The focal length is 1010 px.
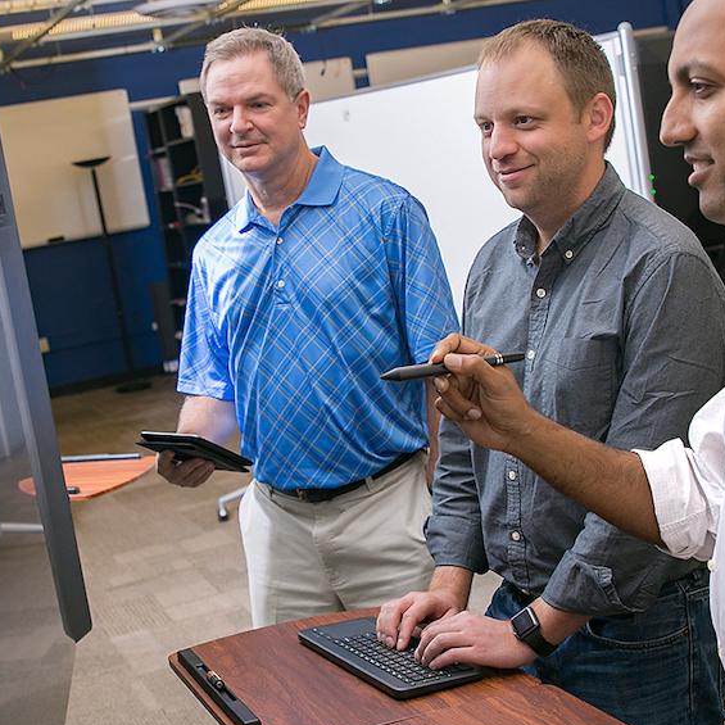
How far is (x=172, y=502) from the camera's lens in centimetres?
559

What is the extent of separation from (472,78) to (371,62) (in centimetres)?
679

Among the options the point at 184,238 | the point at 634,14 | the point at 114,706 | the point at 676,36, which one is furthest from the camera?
the point at 634,14

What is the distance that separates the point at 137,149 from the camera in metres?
10.1

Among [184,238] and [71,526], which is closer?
[71,526]

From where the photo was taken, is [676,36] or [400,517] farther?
[400,517]

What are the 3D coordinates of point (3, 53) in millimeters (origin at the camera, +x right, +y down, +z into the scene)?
(-3261, -2803, 9240)

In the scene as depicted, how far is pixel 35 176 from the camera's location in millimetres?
9600

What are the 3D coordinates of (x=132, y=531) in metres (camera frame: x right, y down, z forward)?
(-1.17, 0.86, 5.12)

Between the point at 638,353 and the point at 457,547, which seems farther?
the point at 457,547

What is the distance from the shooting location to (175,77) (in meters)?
10.2

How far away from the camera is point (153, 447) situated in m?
1.80

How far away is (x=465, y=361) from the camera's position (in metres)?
1.18

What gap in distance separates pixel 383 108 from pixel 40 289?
6.09 meters

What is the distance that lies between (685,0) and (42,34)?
22.4 ft

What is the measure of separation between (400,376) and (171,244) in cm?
885

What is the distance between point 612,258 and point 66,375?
9.27m

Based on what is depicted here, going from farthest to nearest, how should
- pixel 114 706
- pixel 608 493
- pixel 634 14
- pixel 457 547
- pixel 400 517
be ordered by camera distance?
1. pixel 634 14
2. pixel 114 706
3. pixel 400 517
4. pixel 457 547
5. pixel 608 493

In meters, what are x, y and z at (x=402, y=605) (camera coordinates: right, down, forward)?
(0.05, 0.34, 1.40)

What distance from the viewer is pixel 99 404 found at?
29.8 ft

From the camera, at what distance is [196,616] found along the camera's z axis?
12.5ft

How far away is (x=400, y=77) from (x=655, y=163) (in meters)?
6.52

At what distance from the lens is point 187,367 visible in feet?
7.16
